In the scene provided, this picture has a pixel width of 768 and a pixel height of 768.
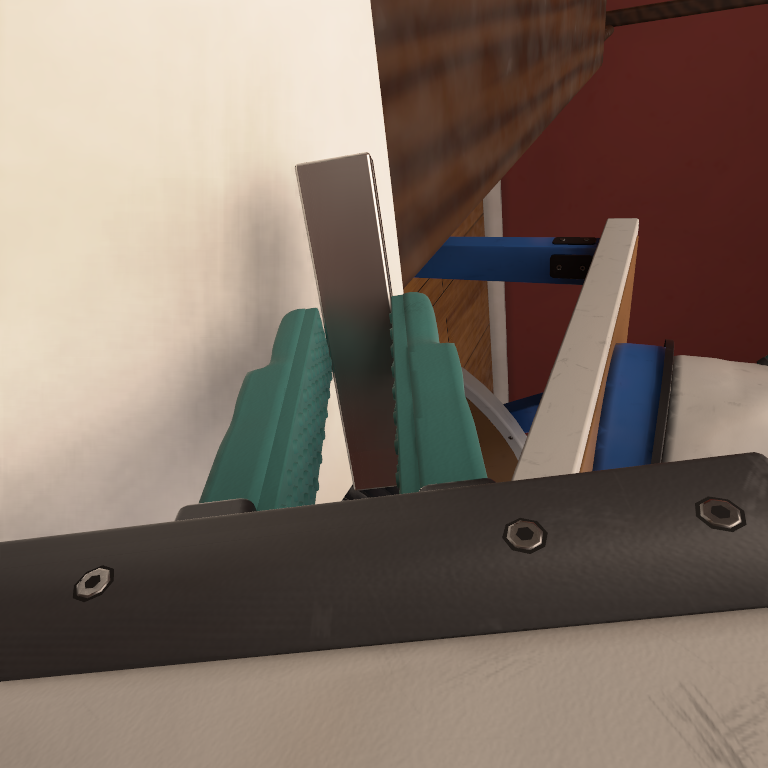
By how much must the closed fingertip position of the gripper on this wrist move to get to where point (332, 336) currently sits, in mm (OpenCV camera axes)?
(-8, 1, -1)

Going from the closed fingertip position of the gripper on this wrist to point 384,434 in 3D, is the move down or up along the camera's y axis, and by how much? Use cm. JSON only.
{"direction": "down", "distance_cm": 3.0}

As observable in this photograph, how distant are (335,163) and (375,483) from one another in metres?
0.091

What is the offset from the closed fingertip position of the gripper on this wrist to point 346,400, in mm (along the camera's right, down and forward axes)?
(-4, 20, 4)

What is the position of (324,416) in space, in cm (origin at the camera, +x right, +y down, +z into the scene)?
(-1.5, 0.8, 13.2)

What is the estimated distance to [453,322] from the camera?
2565 mm

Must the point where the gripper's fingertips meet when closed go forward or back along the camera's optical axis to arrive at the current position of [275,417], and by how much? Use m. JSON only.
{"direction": "back", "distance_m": 0.045}

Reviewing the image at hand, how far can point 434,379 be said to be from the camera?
0.108 meters

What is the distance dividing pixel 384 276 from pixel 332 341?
0.023 m

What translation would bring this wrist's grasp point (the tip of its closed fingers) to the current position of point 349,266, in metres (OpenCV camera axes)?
(-0.003, -0.017, -0.007)

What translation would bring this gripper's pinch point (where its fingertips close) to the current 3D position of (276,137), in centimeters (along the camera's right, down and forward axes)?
(-2.6, -6.1, 1.2)

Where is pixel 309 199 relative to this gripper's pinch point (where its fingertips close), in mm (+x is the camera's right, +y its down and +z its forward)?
(-13, -34, -11)

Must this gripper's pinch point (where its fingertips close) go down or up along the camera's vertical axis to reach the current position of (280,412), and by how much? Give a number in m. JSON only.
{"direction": "down", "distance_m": 0.021}

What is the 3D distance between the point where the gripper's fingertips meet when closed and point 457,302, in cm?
248.4

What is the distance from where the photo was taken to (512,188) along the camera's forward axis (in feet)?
8.766

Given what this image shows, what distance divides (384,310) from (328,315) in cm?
1.6

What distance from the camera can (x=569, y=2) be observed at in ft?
1.759

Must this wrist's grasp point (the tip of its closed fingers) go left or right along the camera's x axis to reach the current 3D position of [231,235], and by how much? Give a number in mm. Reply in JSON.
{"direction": "left", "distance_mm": 37}

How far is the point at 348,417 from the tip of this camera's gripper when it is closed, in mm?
26

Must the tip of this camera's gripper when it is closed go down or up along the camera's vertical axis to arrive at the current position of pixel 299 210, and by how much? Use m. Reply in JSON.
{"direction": "up", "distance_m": 0.043}
